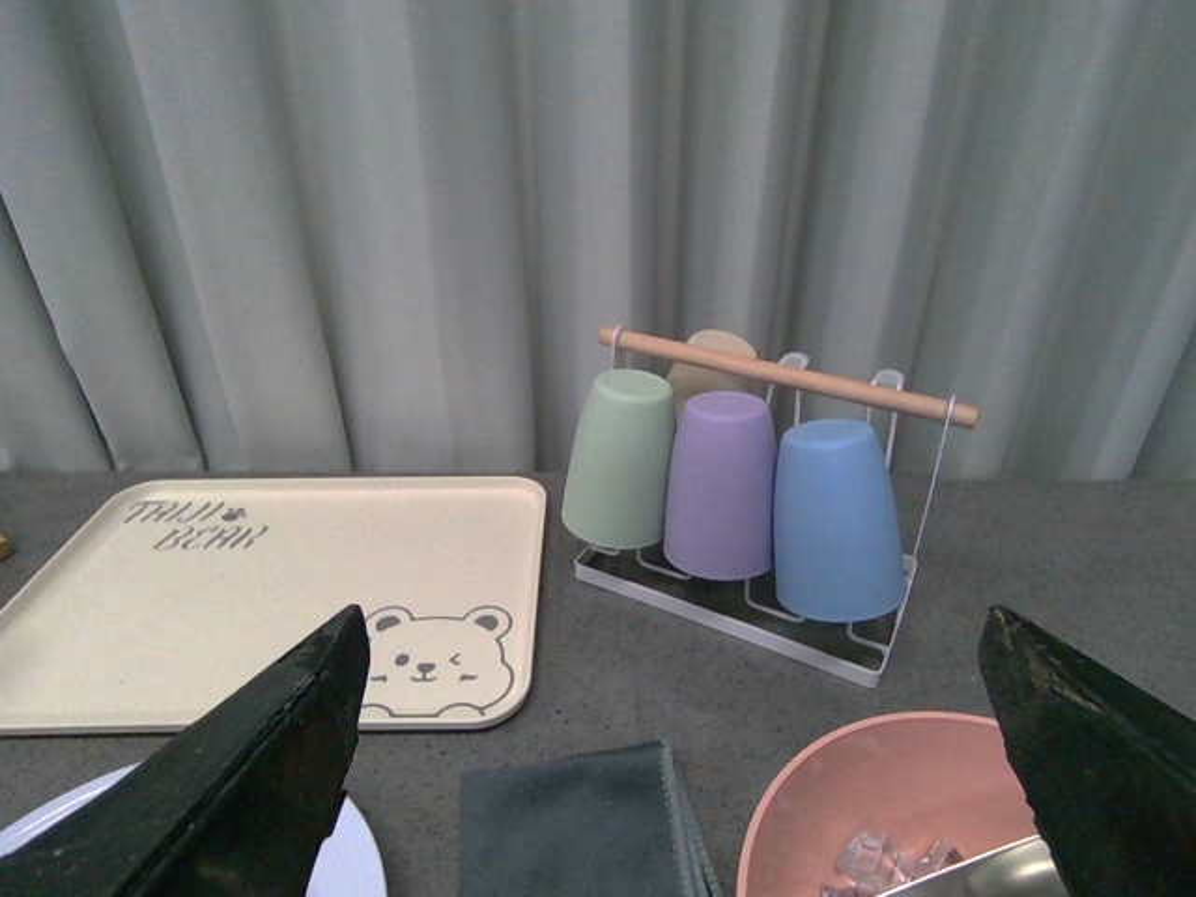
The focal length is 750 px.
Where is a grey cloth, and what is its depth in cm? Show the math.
Location: (570, 823)
Endpoints: (460, 818), (696, 818)
Size in the image = 696 − 460 = 236 px
Actual size ≈ 12.2 cm
Distance from the camera = focal length × actual size / size in the image = 750 × 12.2 / 236 = 38.8 cm
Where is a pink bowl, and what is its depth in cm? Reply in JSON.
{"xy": [881, 813], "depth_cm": 34.2}
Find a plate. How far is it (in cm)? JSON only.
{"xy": [357, 858], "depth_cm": 34.6}
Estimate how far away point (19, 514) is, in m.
0.65
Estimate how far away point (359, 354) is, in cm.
65.8
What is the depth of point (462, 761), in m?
0.43
